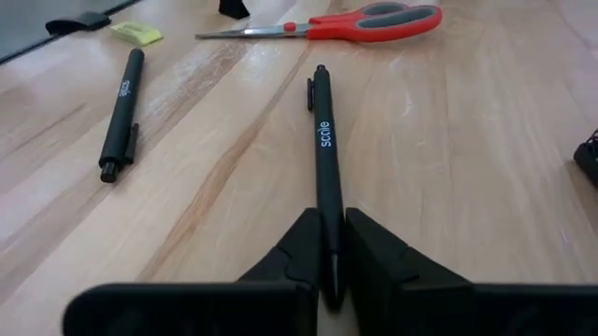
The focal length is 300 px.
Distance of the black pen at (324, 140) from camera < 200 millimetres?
Yep.
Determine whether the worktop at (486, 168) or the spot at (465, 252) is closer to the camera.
The spot at (465, 252).
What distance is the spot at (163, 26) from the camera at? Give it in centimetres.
About 28.1 centimetres.
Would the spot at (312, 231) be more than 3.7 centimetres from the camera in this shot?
Yep.
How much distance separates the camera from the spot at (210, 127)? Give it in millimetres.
About 162 millimetres.
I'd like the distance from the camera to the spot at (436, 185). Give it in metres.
About 0.124 metres.
